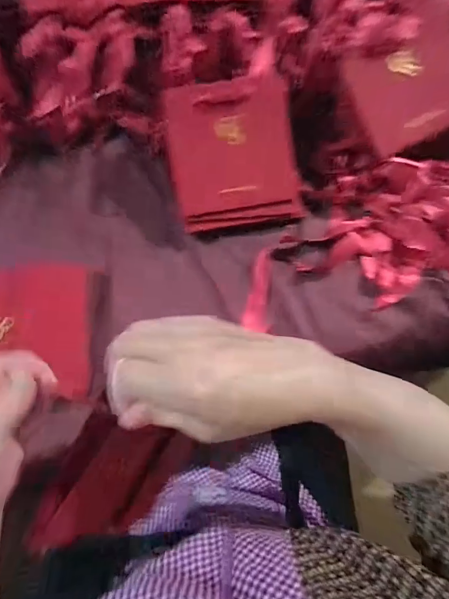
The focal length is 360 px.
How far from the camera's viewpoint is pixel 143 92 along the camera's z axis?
465 mm

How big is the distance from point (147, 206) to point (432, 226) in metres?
0.35

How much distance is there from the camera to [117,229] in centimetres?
43.2

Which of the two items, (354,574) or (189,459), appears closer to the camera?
(354,574)

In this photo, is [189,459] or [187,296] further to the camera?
[189,459]

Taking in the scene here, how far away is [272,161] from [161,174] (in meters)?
0.14

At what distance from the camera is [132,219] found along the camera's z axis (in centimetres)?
44.3

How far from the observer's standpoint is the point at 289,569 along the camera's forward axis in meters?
0.26

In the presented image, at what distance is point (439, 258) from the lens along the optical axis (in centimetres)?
44.3

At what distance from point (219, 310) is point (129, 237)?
13.6 cm

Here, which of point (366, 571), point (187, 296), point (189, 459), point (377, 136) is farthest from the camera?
point (189, 459)

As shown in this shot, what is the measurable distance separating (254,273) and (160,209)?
0.462ft

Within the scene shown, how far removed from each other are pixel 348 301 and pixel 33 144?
0.43m

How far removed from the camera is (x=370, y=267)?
1.461 feet

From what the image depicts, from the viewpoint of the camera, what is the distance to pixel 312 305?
43.3cm

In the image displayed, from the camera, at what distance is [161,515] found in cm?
41.8

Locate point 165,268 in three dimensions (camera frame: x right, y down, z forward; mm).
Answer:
(-70, -36, 424)

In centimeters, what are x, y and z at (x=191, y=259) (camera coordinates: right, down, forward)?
(-3.9, -4.7, 43.2)

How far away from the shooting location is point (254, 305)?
1.398 feet

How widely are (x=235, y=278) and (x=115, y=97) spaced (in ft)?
0.91

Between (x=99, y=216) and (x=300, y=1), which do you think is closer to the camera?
(x=99, y=216)

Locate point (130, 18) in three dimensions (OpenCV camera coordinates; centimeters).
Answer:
(-11.2, -33.1, 43.1)

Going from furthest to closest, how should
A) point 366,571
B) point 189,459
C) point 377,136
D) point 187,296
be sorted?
point 189,459
point 377,136
point 187,296
point 366,571
